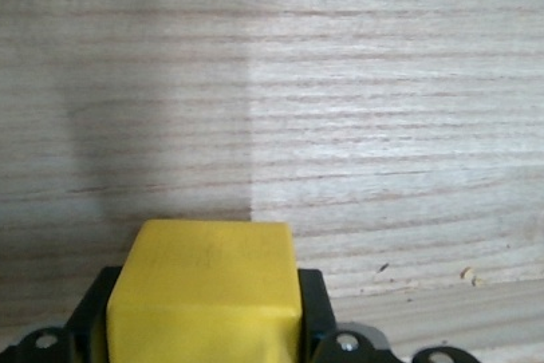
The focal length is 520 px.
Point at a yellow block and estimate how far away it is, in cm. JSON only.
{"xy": [205, 304], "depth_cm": 13.0}
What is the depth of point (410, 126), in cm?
20.7
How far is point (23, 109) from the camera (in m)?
0.19
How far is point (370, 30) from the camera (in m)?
0.20
